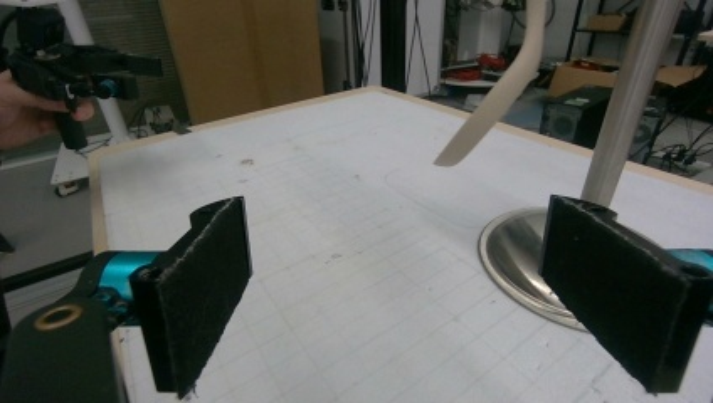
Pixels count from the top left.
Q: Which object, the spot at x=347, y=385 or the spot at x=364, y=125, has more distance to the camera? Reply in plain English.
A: The spot at x=364, y=125 lies farther out.
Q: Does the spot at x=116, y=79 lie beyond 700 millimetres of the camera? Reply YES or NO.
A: NO
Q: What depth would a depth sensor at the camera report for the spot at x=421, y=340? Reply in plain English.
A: Roughly 234 millimetres from the viewpoint.
